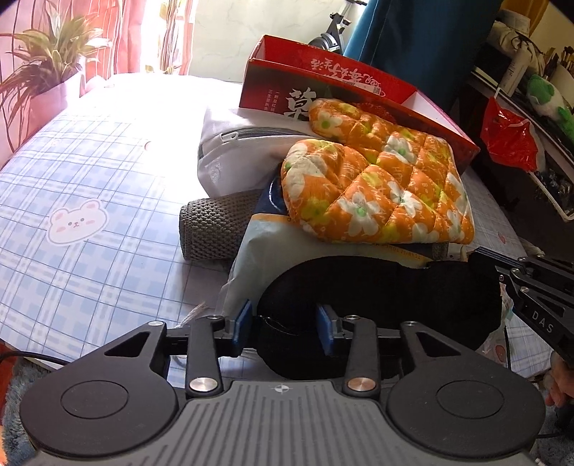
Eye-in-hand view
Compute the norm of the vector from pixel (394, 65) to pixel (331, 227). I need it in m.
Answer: 0.560 m
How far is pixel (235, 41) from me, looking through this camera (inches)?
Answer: 61.9 in
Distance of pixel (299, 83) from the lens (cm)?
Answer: 23.1 cm
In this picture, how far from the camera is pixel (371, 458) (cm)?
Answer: 3.6 cm
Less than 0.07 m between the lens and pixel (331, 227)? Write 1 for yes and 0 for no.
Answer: 0
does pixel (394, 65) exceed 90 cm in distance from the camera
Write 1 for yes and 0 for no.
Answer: 0
